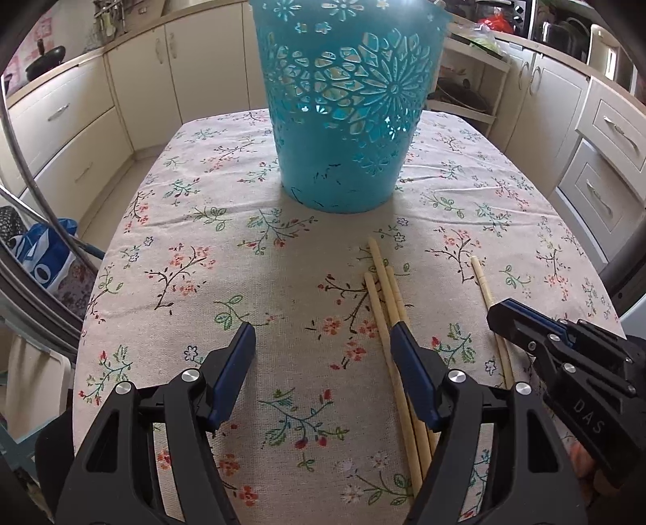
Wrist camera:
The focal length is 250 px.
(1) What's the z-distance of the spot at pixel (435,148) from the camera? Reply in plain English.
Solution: In this image, the depth of the spot at pixel (435,148) is roughly 0.272 m.
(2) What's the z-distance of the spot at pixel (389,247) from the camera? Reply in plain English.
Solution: In this image, the depth of the spot at pixel (389,247) is roughly 0.169 m.
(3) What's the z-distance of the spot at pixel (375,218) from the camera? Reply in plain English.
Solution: In this image, the depth of the spot at pixel (375,218) is roughly 0.187 m.
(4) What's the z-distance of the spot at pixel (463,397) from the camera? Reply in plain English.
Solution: In this image, the depth of the spot at pixel (463,397) is roughly 0.061 m.
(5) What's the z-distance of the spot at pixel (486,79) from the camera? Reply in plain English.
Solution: In this image, the depth of the spot at pixel (486,79) is roughly 0.729 m.
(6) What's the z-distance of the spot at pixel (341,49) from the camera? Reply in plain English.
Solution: In this image, the depth of the spot at pixel (341,49) is roughly 0.088 m.
